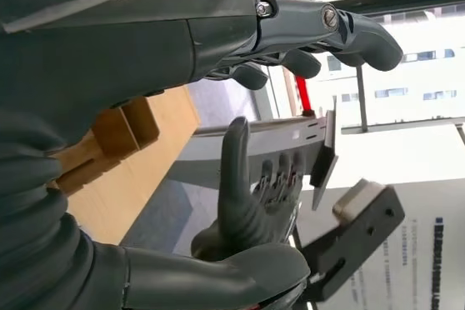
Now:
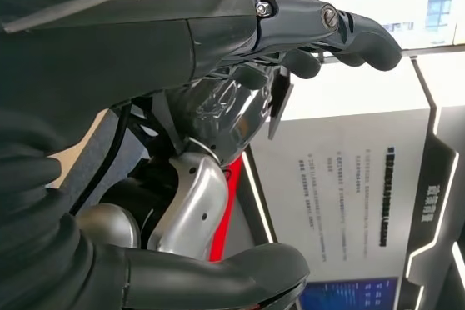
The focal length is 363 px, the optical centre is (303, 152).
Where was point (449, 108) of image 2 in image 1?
out of view
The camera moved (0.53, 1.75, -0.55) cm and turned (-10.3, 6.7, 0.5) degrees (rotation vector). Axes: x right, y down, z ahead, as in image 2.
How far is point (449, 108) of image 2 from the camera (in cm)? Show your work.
In image 1: out of view, so can't triangulate
Estimated depth ≈ 265.2 cm
